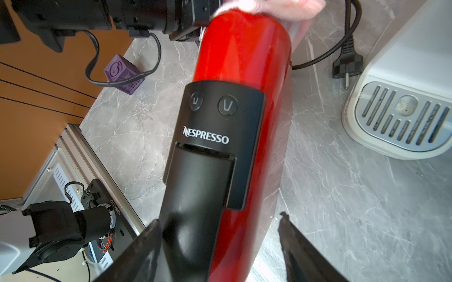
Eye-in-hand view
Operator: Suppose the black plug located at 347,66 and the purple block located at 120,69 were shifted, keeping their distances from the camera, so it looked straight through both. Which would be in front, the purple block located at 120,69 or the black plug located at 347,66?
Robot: the black plug
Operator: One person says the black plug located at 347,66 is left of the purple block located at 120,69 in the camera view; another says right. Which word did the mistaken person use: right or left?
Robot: left
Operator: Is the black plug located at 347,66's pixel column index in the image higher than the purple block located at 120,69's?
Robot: yes
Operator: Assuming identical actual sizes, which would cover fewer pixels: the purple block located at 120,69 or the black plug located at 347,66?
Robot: the purple block
